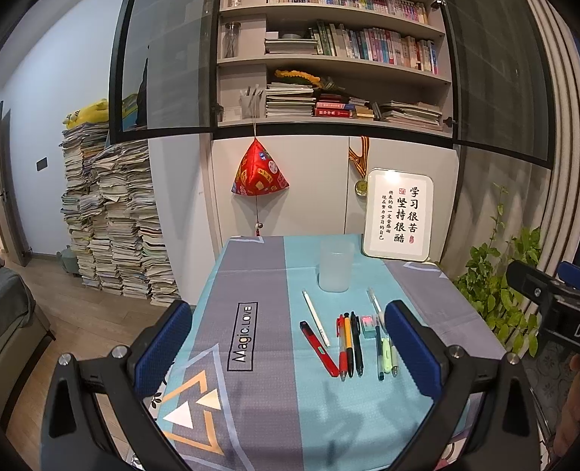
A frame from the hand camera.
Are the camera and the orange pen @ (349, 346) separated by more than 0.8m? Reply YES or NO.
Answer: NO
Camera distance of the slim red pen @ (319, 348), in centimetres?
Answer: Roughly 32.7cm.
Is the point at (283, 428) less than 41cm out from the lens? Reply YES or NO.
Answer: YES
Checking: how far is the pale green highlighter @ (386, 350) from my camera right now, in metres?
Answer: Around 0.305m.
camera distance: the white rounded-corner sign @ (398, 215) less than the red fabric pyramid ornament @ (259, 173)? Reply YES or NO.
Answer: YES
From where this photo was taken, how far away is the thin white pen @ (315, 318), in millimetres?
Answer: Looks like 393mm.
